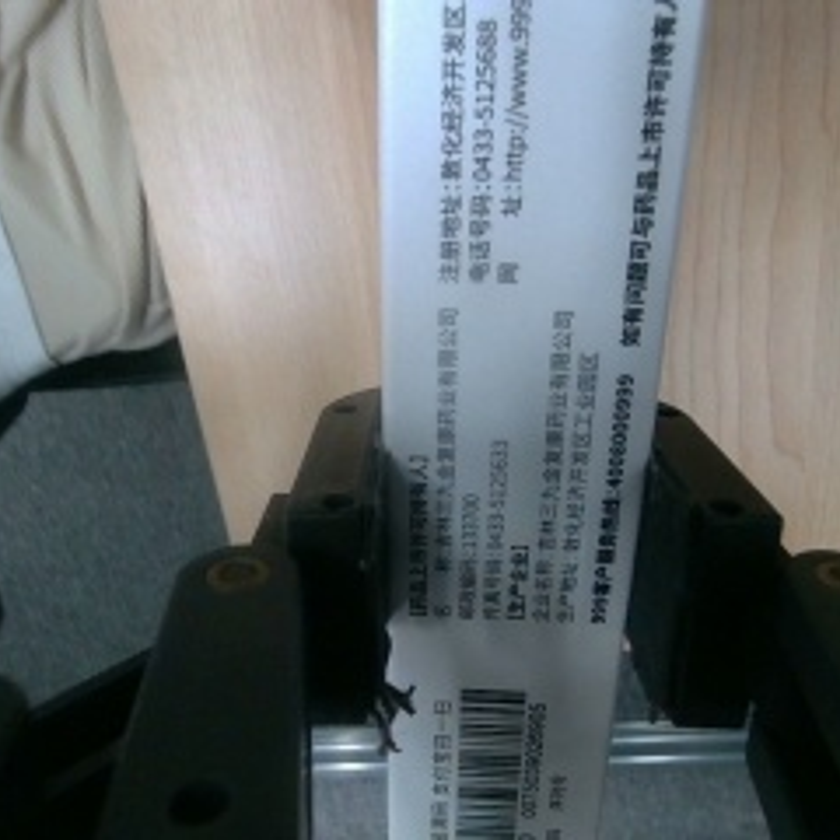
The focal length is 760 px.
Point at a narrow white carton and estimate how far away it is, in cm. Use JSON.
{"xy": [540, 92], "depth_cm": 7.3}
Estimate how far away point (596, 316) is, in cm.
8.1
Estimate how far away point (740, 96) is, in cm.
27.1
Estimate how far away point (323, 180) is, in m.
0.288
